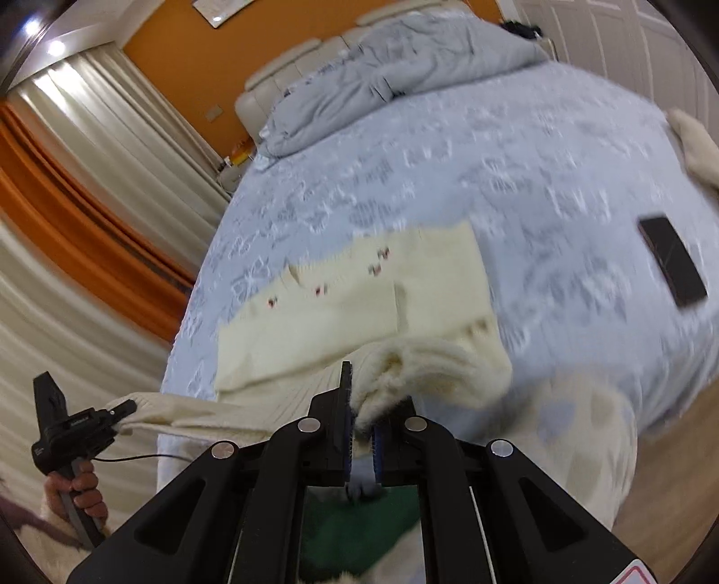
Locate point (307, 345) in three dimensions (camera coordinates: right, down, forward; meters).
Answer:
(-0.083, 0.065, 0.418)

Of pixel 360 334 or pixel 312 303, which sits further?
pixel 312 303

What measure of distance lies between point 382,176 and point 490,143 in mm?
273

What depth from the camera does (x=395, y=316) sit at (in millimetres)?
372

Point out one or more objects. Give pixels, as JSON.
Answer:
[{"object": "dark phone", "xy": [672, 261]}]

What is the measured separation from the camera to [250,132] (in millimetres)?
1660

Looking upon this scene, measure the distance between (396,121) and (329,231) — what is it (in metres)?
0.534

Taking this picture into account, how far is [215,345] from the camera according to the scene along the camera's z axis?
0.592 metres

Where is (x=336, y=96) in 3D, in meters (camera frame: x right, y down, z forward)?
(-0.113, -0.950, 1.022)

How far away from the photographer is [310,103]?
42.40 inches

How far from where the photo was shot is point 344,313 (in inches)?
16.49

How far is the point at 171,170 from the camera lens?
147.1 cm

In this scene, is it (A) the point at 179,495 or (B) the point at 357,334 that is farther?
(B) the point at 357,334

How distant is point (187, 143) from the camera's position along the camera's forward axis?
67.14 inches

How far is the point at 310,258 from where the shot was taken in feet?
1.894

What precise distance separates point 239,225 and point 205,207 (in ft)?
3.825

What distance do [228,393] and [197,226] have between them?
1.614 metres

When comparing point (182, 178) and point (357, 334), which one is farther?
point (182, 178)
